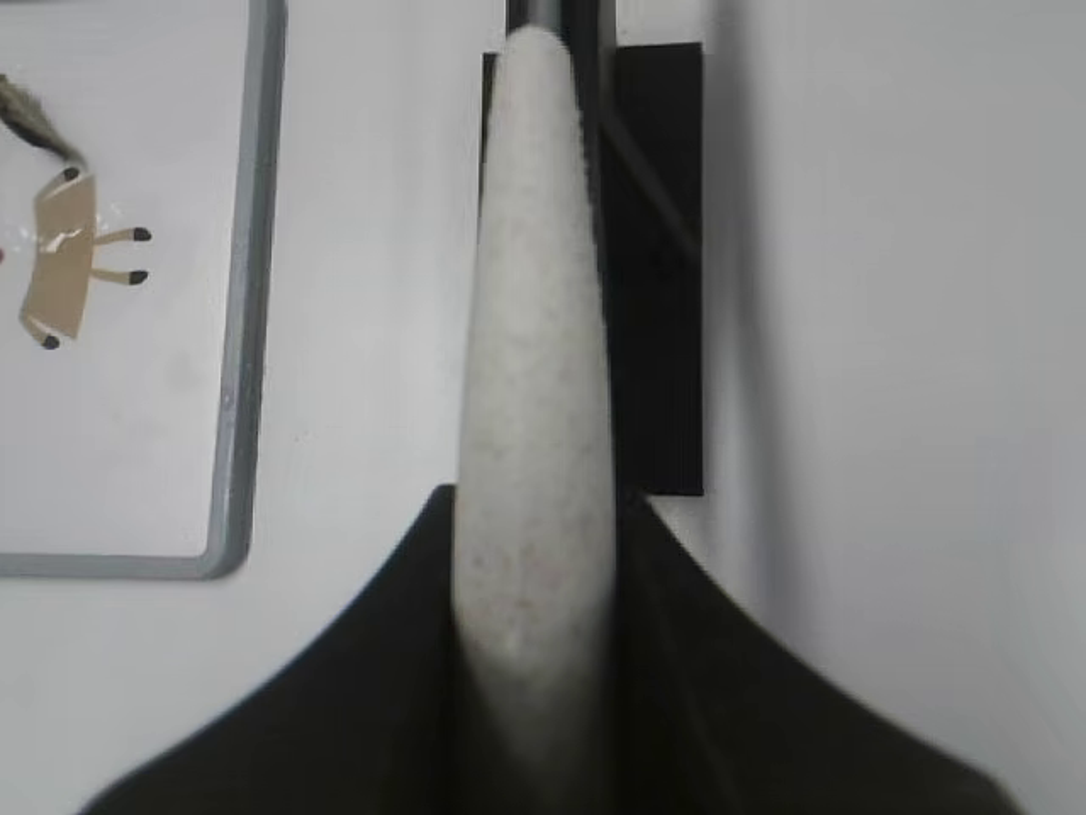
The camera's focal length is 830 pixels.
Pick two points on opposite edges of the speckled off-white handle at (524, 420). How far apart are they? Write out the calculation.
Actual span ≈ 1.7 cm
Endpoints: (464, 420), (608, 420)
Span in the image = 608 - 464 = 144 px
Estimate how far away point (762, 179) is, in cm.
29.0
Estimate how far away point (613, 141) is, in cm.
18.7
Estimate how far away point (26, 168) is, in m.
0.314
